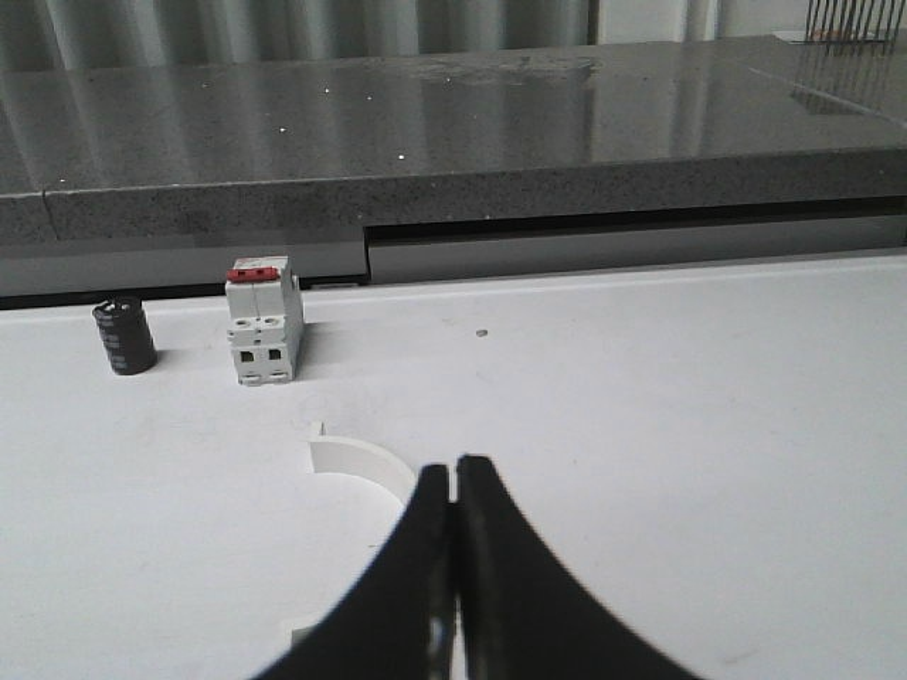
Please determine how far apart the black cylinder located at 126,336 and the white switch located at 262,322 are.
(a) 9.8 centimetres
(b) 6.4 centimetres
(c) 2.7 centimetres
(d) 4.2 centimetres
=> (a)
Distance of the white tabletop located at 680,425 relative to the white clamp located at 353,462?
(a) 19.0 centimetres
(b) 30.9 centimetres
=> (a)
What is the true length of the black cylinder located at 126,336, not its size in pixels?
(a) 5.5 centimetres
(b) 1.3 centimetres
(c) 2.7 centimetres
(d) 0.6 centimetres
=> (a)
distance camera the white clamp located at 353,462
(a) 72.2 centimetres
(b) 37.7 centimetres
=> (b)
